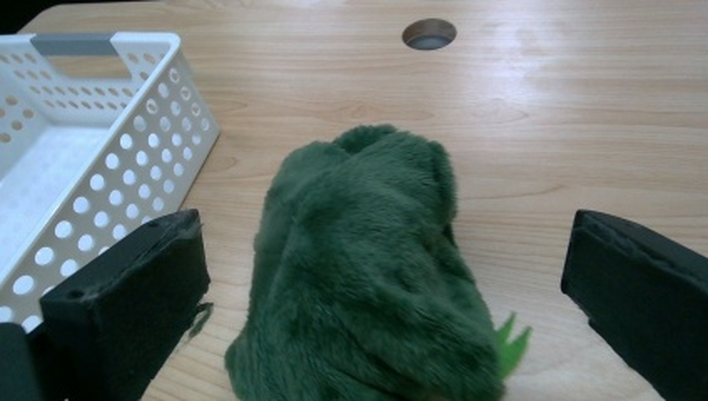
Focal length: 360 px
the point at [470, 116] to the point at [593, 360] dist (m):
0.173
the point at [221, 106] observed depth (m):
0.328
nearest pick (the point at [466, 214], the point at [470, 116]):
point at [466, 214]
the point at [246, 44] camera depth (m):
0.377
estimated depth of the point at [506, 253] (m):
0.210
